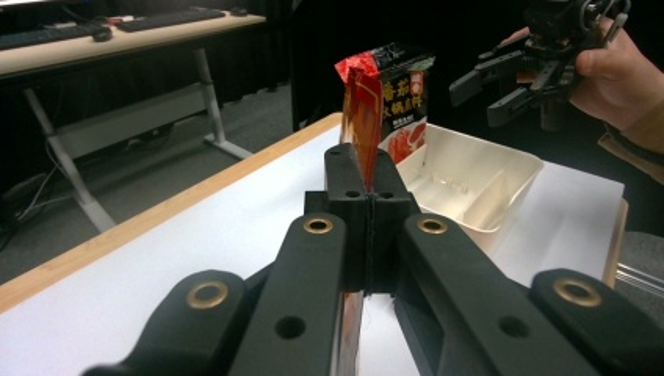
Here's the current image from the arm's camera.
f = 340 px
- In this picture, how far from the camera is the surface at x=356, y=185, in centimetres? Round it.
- 9 centimeters
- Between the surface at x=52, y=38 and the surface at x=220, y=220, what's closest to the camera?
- the surface at x=220, y=220
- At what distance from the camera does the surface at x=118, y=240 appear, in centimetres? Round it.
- 49 centimeters
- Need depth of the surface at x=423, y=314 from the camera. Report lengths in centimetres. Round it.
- 7 centimeters
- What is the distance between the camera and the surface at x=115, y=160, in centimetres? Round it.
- 198 centimeters
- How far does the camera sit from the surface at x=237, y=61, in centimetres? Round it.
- 250 centimeters
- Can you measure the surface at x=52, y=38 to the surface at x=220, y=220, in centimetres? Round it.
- 122 centimeters
